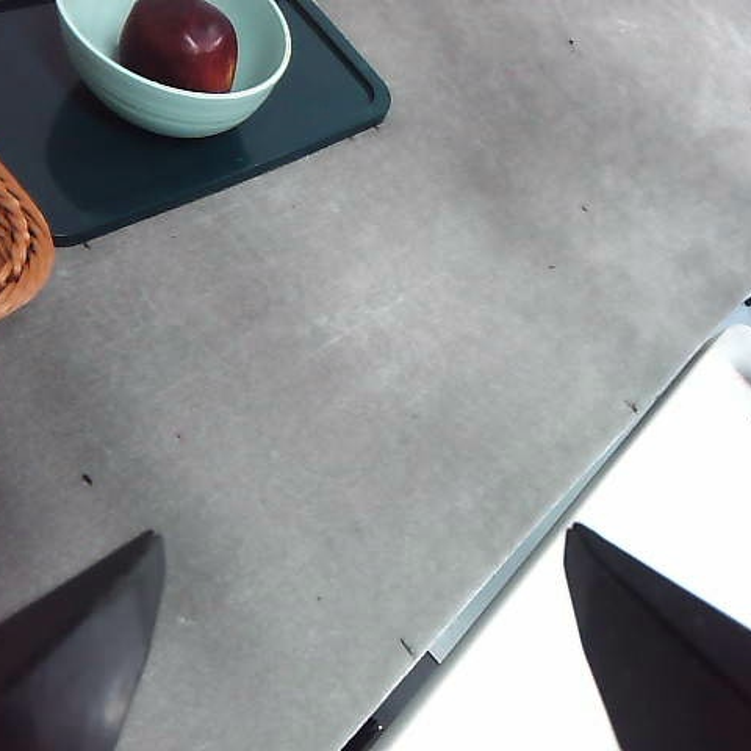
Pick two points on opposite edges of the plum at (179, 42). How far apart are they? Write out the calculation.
Actual size: about 5.9 cm
Edge pixels: (122, 33), (238, 52)
Apparent size = sqrt((238 - 122)^2 + (52 - 33)^2) = 118 px
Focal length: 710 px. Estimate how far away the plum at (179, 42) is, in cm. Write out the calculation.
Depth = focal length * actual size / apparent size = 710 * 5.9 / 118 = 35.5 cm
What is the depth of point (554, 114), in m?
0.563
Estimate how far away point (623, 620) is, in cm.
9.7
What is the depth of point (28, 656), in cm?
8.2
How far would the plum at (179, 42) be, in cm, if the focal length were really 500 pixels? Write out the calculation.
Depth = focal length * actual size / apparent size = 500 * 5.9 / 118 = 25.0 cm
